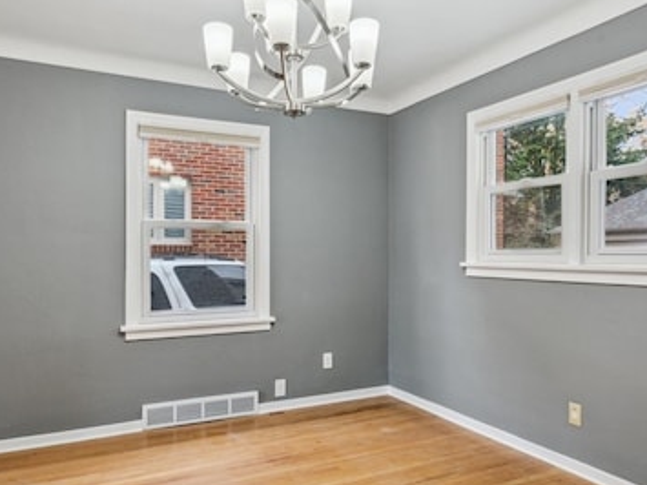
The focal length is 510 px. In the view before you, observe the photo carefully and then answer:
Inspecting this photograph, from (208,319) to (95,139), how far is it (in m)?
1.48

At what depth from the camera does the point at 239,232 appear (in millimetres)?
3964

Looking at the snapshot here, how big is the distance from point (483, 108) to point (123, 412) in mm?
3236

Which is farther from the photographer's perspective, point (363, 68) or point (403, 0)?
point (403, 0)

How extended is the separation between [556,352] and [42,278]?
10.6ft

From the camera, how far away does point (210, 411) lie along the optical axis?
3.69 metres

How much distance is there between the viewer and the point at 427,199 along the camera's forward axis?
4033 mm

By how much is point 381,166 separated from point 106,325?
253 cm

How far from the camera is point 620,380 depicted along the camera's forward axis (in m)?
2.61

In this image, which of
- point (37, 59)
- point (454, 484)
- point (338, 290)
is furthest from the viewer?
point (338, 290)

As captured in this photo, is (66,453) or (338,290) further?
(338,290)

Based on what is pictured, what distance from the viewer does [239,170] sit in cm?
397

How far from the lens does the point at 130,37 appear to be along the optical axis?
10.5ft

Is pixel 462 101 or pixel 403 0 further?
pixel 462 101

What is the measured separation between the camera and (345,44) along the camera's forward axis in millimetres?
3259

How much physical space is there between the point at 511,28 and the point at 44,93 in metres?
2.95

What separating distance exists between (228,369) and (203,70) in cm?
221

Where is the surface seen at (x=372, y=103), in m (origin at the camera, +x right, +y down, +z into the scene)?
(0.42, -1.18, 4.34)

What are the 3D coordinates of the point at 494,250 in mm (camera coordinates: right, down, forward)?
(1187, 61, 3495)

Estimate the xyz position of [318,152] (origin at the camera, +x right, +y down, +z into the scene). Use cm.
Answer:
(-4, -73, 417)

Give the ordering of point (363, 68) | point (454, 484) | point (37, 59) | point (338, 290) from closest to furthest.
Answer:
1. point (363, 68)
2. point (454, 484)
3. point (37, 59)
4. point (338, 290)

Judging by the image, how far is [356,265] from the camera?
433 cm

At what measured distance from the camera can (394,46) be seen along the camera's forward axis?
3319mm
